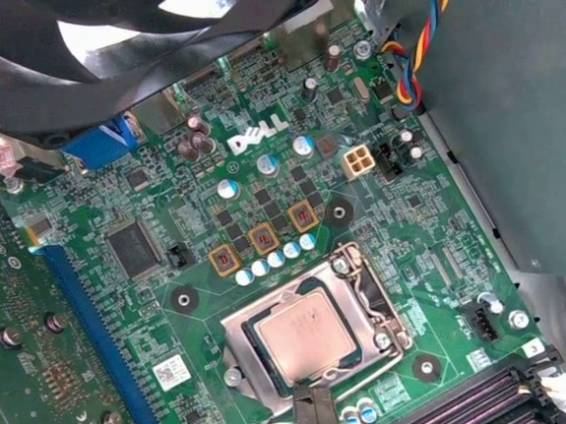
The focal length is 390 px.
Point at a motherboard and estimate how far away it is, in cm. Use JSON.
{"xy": [286, 240], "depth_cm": 16.6}
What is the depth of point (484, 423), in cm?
15.9
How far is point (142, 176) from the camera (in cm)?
16.6
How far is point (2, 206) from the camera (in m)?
0.16
